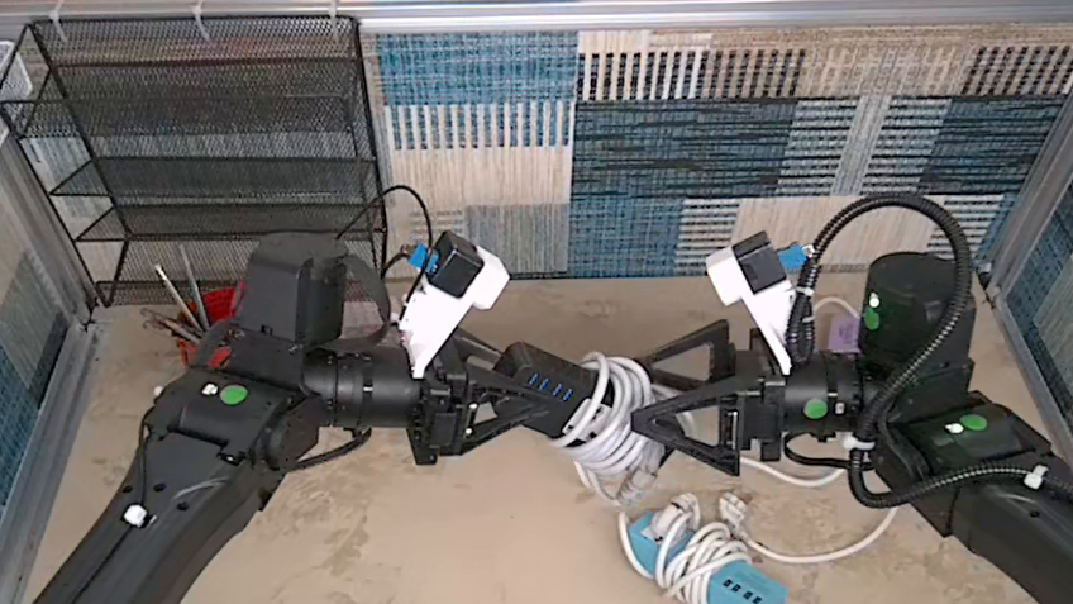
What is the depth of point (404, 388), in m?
0.644
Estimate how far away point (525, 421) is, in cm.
69.3
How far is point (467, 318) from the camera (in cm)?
63.1
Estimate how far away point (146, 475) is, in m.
0.524
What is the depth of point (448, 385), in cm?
62.6
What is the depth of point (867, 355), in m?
0.645
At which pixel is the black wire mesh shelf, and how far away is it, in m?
(146, 136), 1.102 m
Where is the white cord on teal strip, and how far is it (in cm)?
(675, 547), 91.5 cm
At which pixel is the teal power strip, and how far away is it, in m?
(743, 598), 0.889 m
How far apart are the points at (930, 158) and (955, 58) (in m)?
0.133
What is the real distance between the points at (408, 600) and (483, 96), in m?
0.550
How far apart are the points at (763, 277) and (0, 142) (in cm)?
70.5
